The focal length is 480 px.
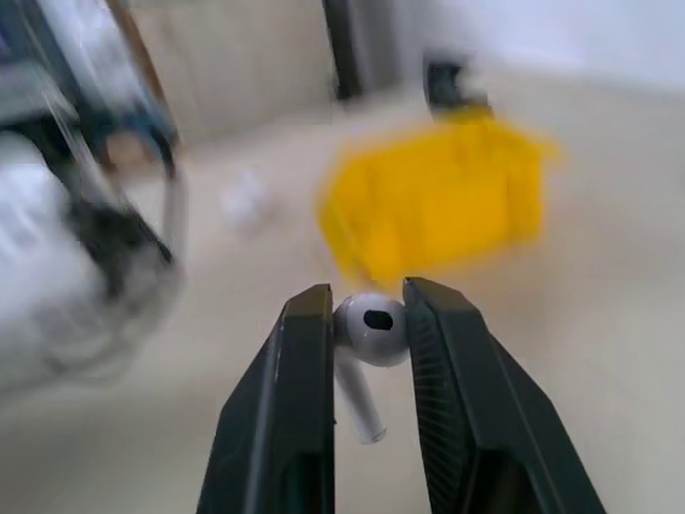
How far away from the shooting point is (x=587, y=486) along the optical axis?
57 millimetres

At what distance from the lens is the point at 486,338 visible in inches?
2.82

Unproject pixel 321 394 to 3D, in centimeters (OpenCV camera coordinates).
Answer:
(-0.3, 1.8, 6.3)

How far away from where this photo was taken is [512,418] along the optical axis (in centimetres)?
6.1

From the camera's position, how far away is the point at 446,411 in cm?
6.6

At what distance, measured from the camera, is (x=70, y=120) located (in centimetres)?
19.5

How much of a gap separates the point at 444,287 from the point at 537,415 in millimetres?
31

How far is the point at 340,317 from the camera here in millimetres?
97

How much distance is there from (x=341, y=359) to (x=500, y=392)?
0.153ft

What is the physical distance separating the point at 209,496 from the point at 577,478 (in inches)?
1.74

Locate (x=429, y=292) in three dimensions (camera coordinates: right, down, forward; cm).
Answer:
(1.6, 0.6, 8.6)

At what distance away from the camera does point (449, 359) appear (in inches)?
2.68

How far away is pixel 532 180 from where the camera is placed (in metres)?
0.361

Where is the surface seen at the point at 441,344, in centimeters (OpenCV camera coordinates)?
(1.5, 1.3, 7.1)

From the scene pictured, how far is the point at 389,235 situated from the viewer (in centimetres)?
35.4
